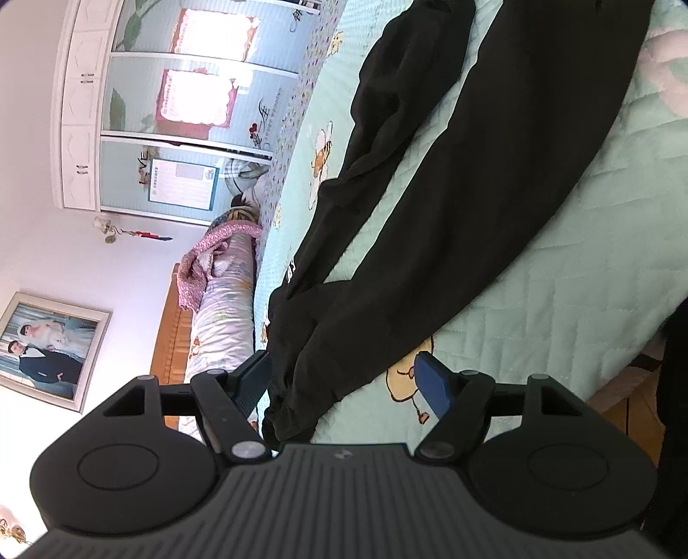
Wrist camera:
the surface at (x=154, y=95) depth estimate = 71.3 inches
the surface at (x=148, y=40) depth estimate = 59.1 inches
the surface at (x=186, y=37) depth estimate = 62.9 inches
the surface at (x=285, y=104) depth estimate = 84.4 inches
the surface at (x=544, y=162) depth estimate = 5.0 inches
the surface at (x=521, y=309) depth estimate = 5.8 inches
